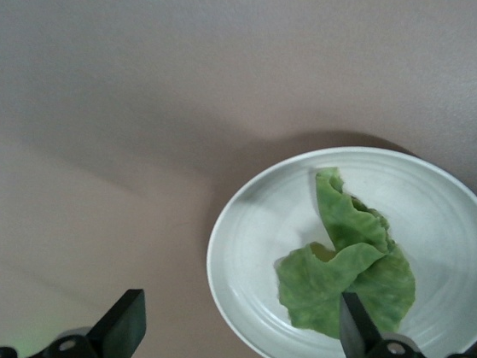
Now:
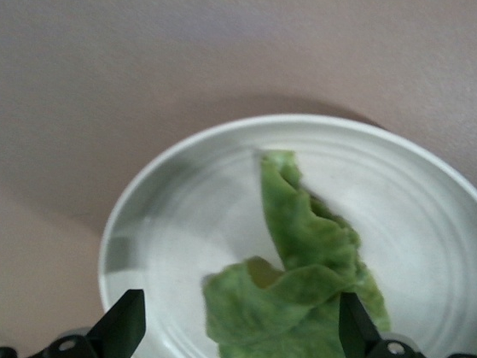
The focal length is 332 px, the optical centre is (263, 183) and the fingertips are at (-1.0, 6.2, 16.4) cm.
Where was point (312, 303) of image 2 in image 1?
[359, 270]
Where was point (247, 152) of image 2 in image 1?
[304, 170]
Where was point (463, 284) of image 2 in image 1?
[465, 249]
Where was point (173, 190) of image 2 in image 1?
[253, 202]
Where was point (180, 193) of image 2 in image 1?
[257, 203]
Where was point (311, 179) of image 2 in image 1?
[350, 184]
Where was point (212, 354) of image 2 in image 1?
[284, 317]
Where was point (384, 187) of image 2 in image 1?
[402, 185]
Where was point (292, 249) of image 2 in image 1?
[340, 234]
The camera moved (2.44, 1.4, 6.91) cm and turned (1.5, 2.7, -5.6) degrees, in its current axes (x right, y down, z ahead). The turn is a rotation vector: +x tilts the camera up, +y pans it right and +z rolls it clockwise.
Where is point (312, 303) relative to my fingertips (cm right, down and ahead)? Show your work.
Same point in image 1: (359, 270)
Lens distortion: small
With the camera's turn undone = (359, 270) rotated by (-1.5, -2.7, 5.6) degrees = (334, 286)
Parallax in x = 334 - 312 = 22 px
Pixels from centre = 334 - 263 = 71 px
Depth = (focal length * move right - pixels from centre * move ahead) / parallax = (332 * 2.44 - 71 * 6.91) / 22 = (810.08 - 490.61) / 22 = 319.47 / 22 = 14.5 cm
Right of the camera = (x - centre x) * depth / focal length = (312 - 263) * 14.5 / 332 = 2.1 cm
Down from the camera = (y - centre y) * depth / focal length = (303 - 183) * 14.5 / 332 = 5.2 cm
From the fingertips = (right, down, depth) - fingertips = (2.1, 5.2, 14.5) - (-1.0, 6.2, 16.4) = (3.1, -1.0, -1.9) cm
Would the fingertips close on that exact spot? maybe
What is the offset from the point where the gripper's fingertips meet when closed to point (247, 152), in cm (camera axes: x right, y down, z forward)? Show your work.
Same point in image 1: (304, 170)
Lens distortion: small
With the camera's turn undone = (304, 170) rotated by (-1.5, -2.7, 5.6) degrees = (289, 182)
Parallax in x = 289 - 247 = 42 px
Pixels from centre = 289 - 263 = 26 px
Depth = (focal length * move right - pixels from centre * move ahead) / parallax = (332 * 2.44 - 26 * 6.91) / 42 = (810.08 - 179.66) / 42 = 630.42 / 42 = 15.0 cm
Right of the camera = (x - centre x) * depth / focal length = (247 - 263) * 15.0 / 332 = -0.7 cm
Down from the camera = (y - centre y) * depth / focal length = (152 - 183) * 15.0 / 332 = -1.4 cm
From the fingertips = (right, down, depth) - fingertips = (-0.7, -1.4, 15.0) - (-1.0, 6.2, 16.4) = (0.3, -7.6, -1.4) cm
Would the fingertips close on that exact spot? no
